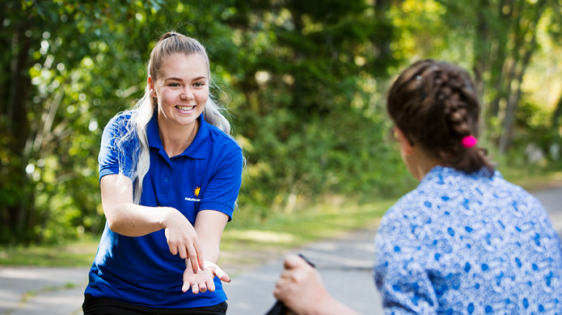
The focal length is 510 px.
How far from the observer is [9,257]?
714 cm

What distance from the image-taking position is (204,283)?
1.88 metres

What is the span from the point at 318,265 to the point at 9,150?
5.46 metres

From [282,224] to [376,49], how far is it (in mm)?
9511

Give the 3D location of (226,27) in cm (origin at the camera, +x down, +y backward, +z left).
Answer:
(-231, -911, 98)

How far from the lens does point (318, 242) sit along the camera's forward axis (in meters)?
9.02

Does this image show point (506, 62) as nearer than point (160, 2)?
No

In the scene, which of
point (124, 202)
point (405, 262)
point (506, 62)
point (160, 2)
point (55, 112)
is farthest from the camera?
point (506, 62)

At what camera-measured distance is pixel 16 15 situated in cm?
629

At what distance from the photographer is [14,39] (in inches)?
319

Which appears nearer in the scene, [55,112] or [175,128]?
[175,128]

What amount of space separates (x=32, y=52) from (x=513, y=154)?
22963 mm

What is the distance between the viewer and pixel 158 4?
4427 mm

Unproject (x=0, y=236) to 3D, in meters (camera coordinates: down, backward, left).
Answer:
(1.34, -8.74, 4.78)

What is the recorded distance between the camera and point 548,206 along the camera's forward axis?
13.7 metres

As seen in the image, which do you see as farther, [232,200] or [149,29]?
[149,29]

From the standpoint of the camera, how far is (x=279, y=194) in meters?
14.6

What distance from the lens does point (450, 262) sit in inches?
57.5

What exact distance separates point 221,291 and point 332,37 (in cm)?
1259

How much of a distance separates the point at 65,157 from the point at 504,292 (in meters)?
8.92

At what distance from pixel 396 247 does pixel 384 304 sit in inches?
6.8

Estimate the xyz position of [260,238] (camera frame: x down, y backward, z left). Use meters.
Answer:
(1.43, -9.07, 0.36)

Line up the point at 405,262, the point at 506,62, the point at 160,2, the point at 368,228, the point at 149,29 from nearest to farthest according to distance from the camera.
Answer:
the point at 405,262 < the point at 160,2 < the point at 149,29 < the point at 368,228 < the point at 506,62
